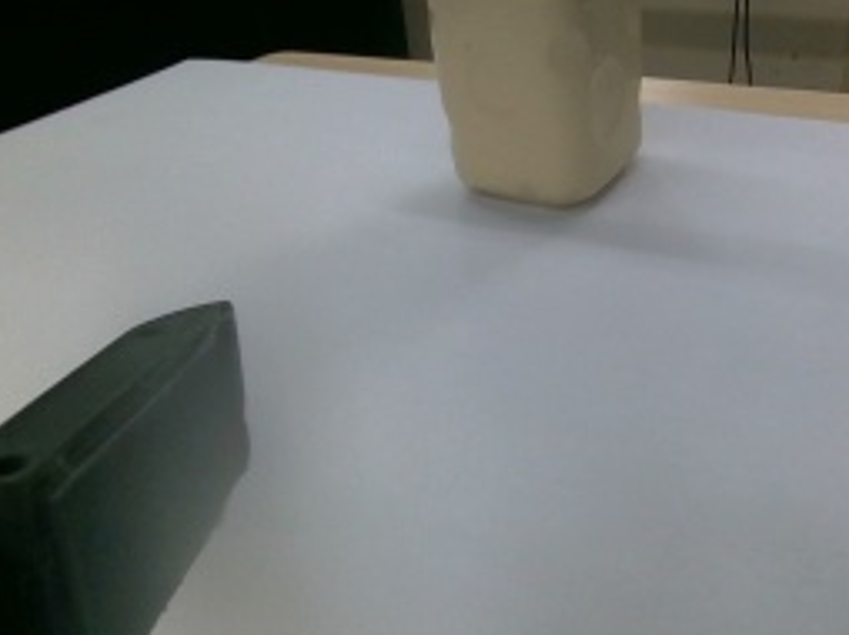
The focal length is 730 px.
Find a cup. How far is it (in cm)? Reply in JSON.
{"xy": [533, 31], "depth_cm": 30.1}
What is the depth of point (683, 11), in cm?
148.8
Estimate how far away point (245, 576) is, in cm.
19.8
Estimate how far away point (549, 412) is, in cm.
23.8
